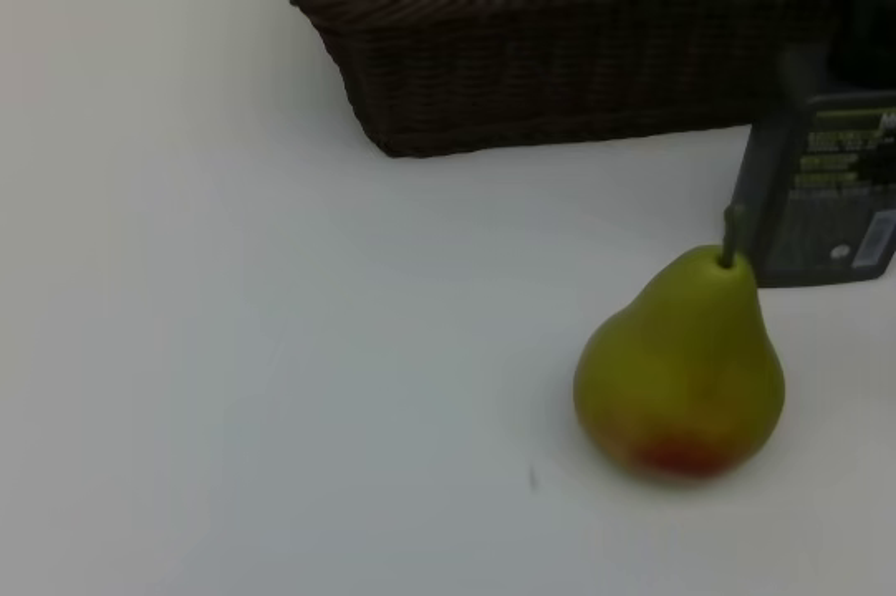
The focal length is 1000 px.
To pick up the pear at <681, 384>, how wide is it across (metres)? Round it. 0.07 metres
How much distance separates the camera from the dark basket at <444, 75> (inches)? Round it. 18 inches
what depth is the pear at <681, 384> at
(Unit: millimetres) 329 millimetres
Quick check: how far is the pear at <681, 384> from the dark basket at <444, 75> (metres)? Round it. 0.20 metres
